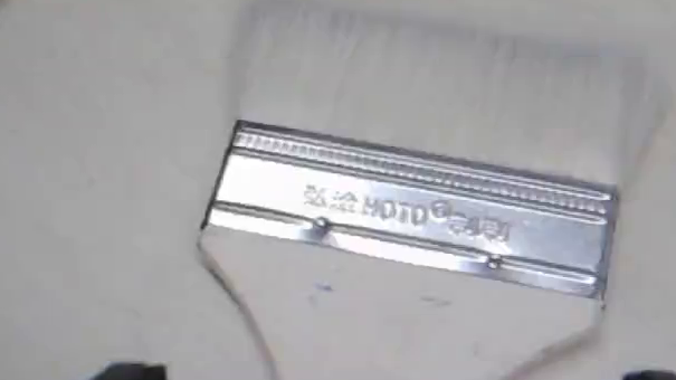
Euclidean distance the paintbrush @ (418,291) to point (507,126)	4.8 cm.
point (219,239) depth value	23.9 cm.
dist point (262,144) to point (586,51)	8.5 cm.
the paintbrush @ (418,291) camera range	23.0 cm.
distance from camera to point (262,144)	24.9 cm.
